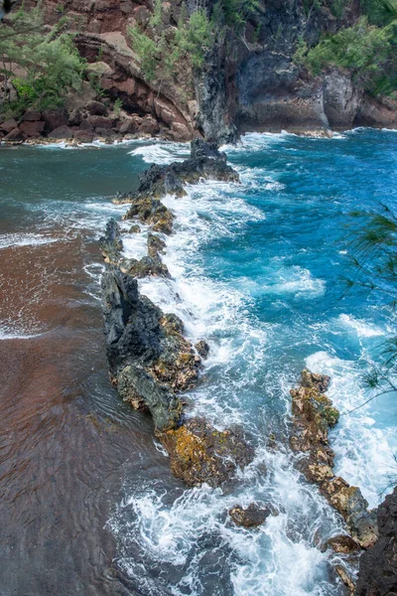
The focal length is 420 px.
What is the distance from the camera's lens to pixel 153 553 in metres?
7.78

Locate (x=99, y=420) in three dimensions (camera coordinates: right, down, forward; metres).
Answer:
(-2.44, 3.03, 10.41)

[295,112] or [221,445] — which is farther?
[295,112]

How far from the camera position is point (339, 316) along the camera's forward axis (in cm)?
1578

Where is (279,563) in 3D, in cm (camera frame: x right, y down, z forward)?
(149, 489, 776)

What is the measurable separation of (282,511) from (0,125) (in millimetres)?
42104

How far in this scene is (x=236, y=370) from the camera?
12.6 m

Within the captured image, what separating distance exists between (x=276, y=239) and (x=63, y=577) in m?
18.2

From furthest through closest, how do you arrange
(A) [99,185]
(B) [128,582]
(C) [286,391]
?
(A) [99,185], (C) [286,391], (B) [128,582]

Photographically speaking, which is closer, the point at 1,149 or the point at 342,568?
the point at 342,568

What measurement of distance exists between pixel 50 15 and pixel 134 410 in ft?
169

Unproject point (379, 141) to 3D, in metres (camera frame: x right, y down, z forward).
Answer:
(21.23, -18.33, 49.41)

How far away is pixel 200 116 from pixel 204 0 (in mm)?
11871

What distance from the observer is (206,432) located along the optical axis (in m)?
10.3

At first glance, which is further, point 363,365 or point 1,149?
point 1,149

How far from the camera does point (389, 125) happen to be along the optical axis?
59.5m

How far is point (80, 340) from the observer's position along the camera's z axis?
43.0 feet

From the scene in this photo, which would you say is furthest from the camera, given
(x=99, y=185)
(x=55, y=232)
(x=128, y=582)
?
(x=99, y=185)

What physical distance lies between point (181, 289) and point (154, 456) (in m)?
8.53

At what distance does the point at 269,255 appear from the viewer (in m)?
20.5

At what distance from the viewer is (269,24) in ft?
162

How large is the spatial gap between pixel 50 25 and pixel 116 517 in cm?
5372

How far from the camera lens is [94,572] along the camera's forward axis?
24.1ft
